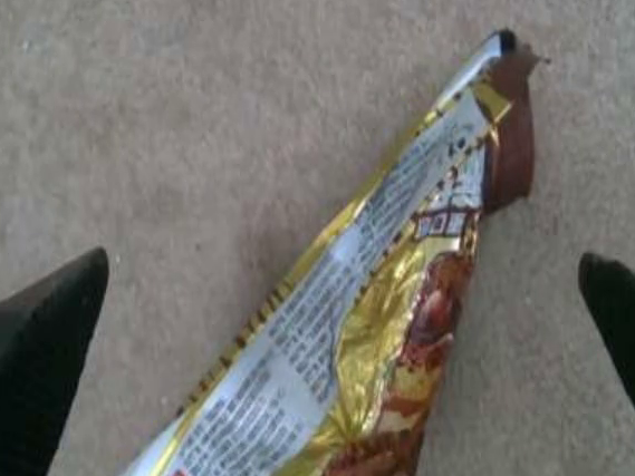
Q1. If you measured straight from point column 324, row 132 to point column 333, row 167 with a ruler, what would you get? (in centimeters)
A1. Approximately 1 cm.

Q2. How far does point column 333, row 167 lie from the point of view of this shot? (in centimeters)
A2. Approximately 21 cm.

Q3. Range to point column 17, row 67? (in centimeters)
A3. Approximately 21 cm.

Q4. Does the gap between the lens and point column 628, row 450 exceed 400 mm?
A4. No.

